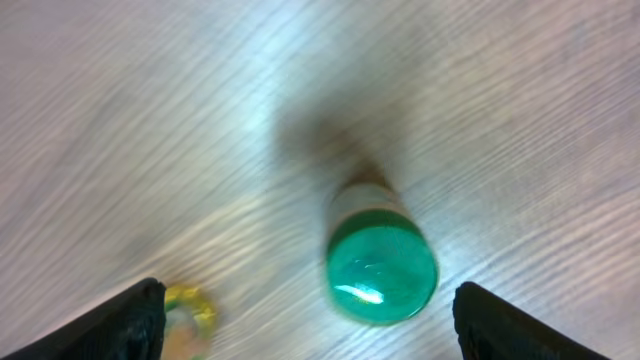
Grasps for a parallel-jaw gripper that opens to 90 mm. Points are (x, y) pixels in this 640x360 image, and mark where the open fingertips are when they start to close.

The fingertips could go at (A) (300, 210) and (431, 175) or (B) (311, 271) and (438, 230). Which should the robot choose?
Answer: B

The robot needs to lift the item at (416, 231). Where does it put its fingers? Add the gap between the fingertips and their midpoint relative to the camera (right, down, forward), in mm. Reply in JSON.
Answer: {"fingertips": [[309, 271], [442, 236]], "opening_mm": 89, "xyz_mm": [37, 49, 210]}

